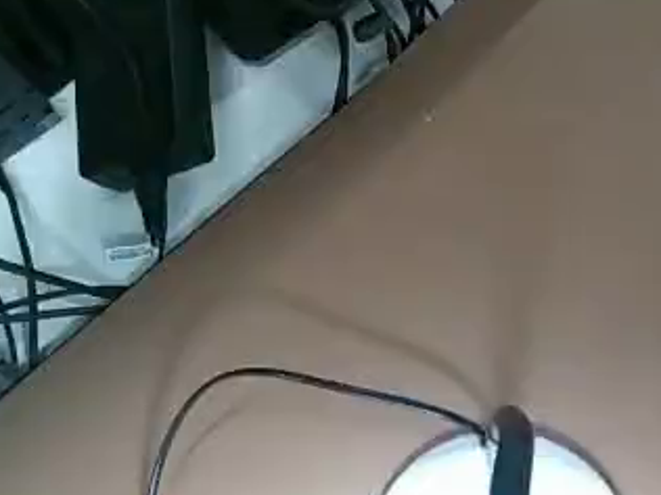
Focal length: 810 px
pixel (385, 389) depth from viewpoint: 463 mm
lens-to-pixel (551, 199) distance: 503 mm
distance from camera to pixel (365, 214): 524 mm
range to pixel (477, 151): 531 mm
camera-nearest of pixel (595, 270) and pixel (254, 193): pixel (595, 270)
